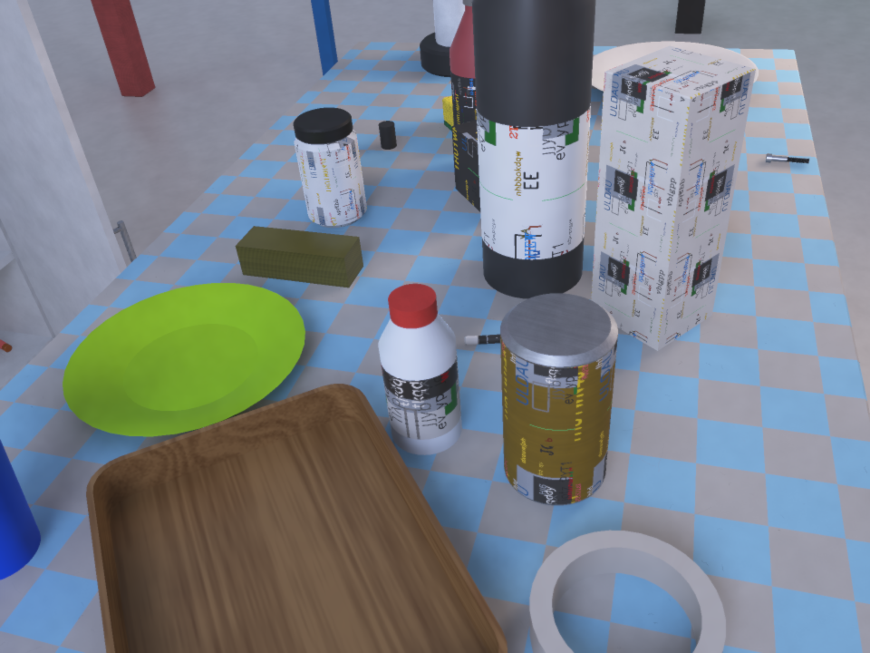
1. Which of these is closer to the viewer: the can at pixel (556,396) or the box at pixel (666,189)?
can
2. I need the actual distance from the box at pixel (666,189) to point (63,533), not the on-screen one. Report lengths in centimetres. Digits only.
45.4
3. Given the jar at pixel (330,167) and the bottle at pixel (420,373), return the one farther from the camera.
jar
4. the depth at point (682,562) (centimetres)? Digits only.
42.8
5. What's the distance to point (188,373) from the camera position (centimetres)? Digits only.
61.9
